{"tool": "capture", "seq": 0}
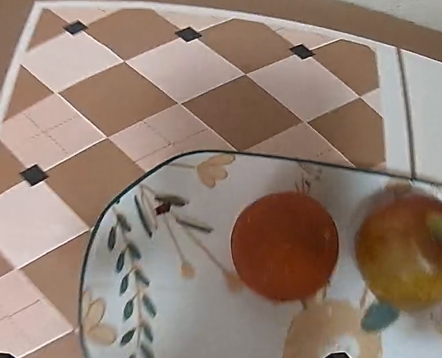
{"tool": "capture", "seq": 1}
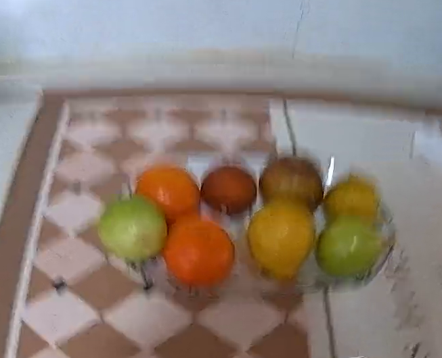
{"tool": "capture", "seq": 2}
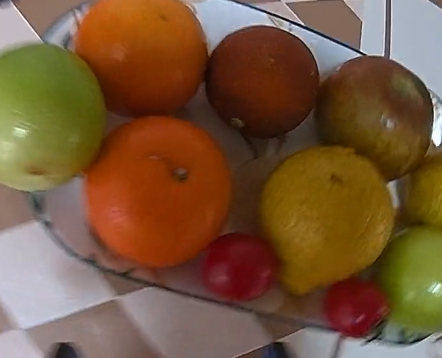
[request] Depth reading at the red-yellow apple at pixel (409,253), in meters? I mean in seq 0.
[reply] approximately 0.185 meters
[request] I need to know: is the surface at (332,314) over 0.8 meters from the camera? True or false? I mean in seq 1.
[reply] false
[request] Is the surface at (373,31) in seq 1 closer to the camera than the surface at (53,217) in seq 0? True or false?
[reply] false
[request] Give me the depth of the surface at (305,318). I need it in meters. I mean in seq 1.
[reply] approximately 0.355 meters
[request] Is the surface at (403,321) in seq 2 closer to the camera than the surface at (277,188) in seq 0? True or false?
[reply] true
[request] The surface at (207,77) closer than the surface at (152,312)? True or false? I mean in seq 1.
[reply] false
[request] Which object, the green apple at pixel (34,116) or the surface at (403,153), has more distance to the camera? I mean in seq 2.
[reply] the surface at (403,153)
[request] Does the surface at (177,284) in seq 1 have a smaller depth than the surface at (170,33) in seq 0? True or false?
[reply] false
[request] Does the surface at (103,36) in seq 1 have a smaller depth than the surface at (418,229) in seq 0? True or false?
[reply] false
